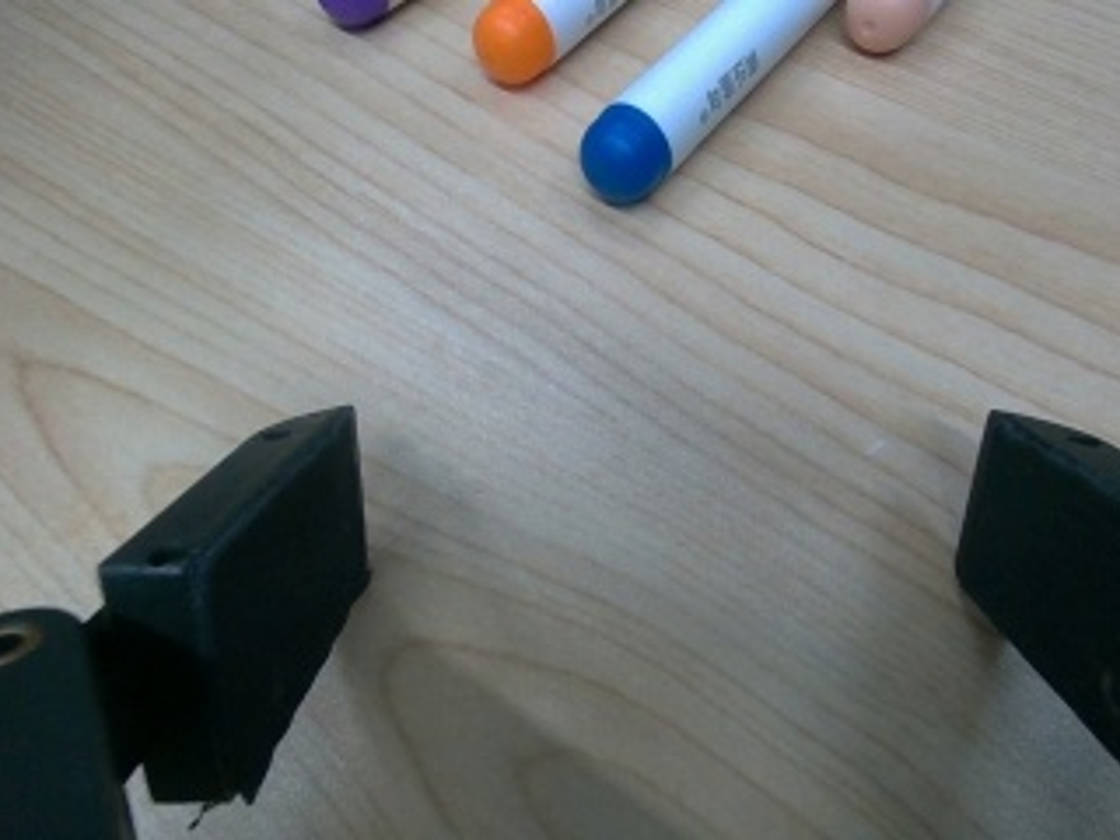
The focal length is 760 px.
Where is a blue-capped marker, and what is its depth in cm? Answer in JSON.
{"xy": [687, 106], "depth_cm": 12.5}
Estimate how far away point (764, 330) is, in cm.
12.0
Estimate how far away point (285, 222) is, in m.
0.131
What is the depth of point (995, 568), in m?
0.084
